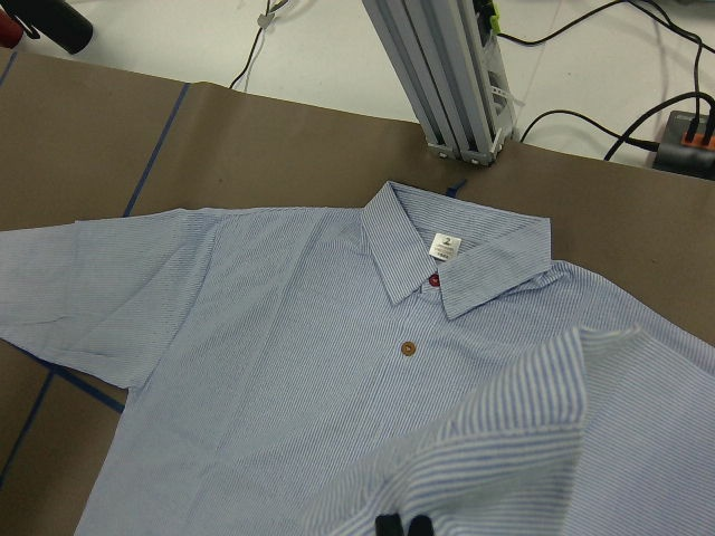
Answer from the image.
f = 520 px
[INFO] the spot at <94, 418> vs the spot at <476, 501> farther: spot at <94, 418>
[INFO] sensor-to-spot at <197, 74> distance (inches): 33
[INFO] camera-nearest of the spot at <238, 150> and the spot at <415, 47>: spot at <415, 47>
